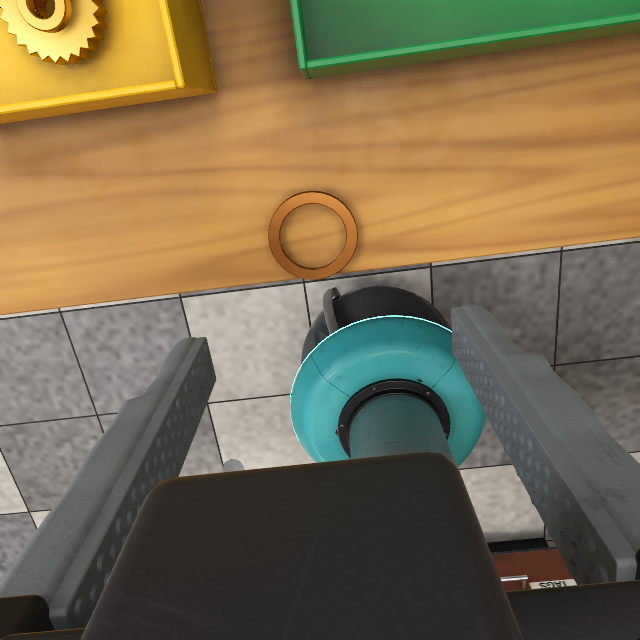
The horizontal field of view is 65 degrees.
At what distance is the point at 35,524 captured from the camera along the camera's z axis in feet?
4.87

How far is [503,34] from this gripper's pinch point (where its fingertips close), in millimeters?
192

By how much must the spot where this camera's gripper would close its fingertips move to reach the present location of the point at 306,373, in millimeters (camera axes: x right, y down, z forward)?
(-27, 85, 701)

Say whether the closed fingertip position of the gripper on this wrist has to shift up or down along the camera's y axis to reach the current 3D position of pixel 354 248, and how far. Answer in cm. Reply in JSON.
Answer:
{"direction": "up", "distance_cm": 6.3}

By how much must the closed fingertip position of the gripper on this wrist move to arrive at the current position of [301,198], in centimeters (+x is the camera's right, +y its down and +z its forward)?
(-1.7, -9.7, 19.7)

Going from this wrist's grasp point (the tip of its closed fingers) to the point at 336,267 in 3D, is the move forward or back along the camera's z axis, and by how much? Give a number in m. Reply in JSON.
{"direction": "forward", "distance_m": 0.217}

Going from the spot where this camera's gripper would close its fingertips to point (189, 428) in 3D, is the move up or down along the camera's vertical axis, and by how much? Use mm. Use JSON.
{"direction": "down", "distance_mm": 22}

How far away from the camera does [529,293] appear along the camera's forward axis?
3.910 ft

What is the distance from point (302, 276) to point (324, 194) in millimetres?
65

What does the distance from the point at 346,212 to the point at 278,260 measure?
6.3 cm

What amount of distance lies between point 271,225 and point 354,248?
65mm

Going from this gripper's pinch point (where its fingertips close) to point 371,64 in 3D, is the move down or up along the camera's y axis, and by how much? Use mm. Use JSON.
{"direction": "up", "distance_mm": 153}

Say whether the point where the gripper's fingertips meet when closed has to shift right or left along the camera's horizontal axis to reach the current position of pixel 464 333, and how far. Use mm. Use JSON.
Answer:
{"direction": "right", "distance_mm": 39}

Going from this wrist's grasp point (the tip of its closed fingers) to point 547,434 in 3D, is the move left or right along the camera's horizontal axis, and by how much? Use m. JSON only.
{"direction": "right", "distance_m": 0.041}

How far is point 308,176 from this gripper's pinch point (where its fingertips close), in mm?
225

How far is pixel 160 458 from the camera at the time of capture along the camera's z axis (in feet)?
0.38

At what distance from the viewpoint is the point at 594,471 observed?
8.6 cm

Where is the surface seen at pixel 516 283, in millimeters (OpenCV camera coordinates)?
(465, -86, 1182)

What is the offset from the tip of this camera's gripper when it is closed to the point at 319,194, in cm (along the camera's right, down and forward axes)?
(-0.4, -10.0, 19.6)

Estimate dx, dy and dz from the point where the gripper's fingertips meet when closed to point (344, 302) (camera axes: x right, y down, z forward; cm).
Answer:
(4.6, -4.3, 83.8)
